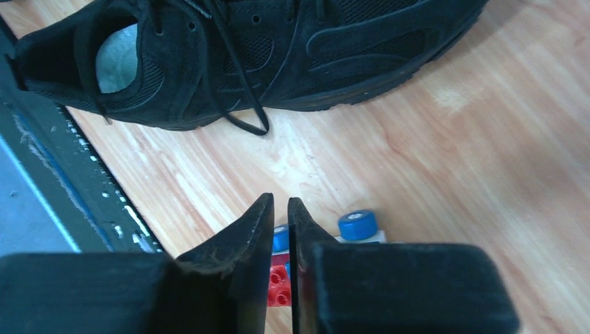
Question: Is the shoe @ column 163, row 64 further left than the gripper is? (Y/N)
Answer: Y.

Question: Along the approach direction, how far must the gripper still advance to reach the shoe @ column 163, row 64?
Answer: 5.4 cm.

